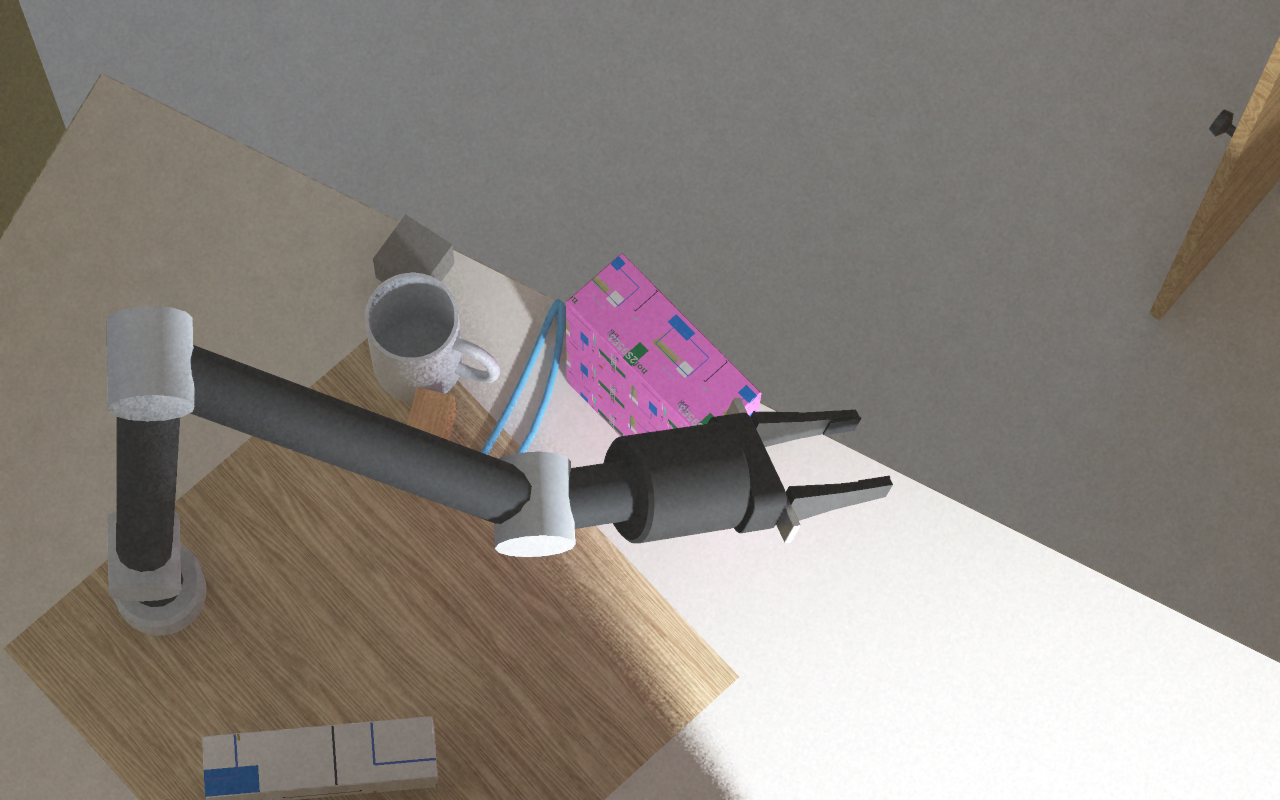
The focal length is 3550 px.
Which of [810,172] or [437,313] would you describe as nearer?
[437,313]

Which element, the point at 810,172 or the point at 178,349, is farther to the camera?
the point at 810,172

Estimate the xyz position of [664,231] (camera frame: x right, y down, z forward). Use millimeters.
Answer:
(26, -179, 3779)

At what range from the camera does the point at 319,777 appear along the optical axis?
2680mm

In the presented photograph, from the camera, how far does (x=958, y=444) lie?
12.180 feet

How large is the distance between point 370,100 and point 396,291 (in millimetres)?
1095

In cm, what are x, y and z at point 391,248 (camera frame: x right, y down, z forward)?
(-19.6, -12.0, 280.1)

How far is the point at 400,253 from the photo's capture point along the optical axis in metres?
2.800

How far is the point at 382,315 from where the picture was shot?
2779 millimetres

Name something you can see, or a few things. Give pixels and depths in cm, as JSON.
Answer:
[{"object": "box", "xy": [321, 760], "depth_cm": 268.4}, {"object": "mug", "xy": [420, 338], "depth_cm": 282.2}]

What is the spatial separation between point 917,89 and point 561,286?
44.5 cm

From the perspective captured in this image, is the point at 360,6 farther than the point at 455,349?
Yes

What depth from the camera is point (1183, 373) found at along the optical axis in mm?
3740

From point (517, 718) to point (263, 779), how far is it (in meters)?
0.202

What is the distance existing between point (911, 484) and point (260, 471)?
0.512 metres

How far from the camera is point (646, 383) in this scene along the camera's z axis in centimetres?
261.4

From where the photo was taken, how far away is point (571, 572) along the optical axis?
2770 millimetres

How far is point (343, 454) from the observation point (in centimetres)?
229.1
